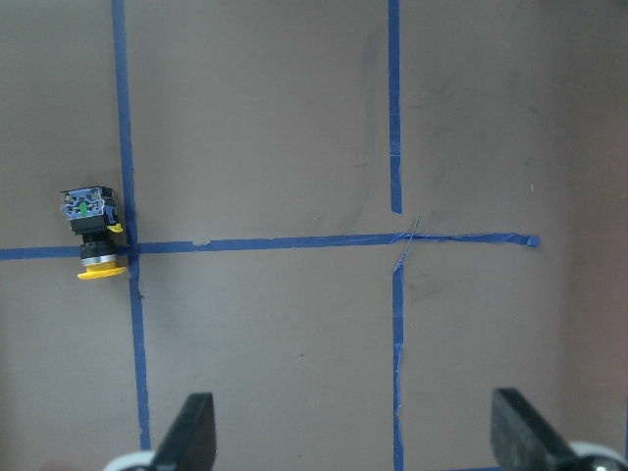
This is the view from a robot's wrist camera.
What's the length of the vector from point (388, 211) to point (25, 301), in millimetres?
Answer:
341 mm.
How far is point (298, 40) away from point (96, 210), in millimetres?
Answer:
226 mm.
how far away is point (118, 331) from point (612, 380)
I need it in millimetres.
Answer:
477 mm.
